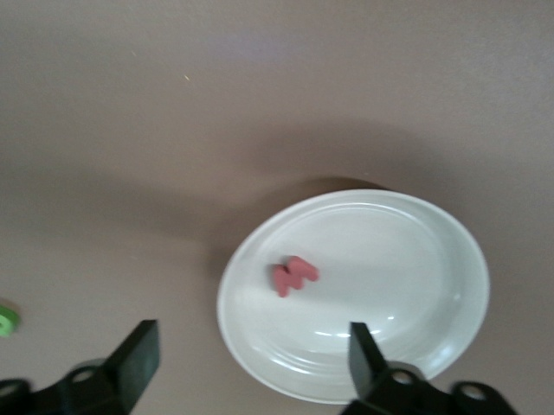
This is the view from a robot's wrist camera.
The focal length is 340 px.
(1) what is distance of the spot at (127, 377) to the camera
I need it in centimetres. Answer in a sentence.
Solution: In this image, the depth of the spot at (127, 377) is roughly 11.8 cm.
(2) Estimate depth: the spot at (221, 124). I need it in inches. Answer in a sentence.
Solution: Along the camera's viewing axis, the spot at (221, 124) is 8.6 in out.
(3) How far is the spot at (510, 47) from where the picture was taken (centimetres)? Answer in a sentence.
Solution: The camera is separated from the spot at (510, 47) by 19.8 cm.
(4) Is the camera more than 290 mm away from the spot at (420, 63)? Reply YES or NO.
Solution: NO
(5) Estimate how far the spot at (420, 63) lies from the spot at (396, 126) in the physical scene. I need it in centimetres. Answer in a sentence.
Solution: Going straight from the spot at (396, 126) to the spot at (420, 63) covers 3.9 cm.
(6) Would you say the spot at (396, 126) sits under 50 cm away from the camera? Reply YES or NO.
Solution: YES
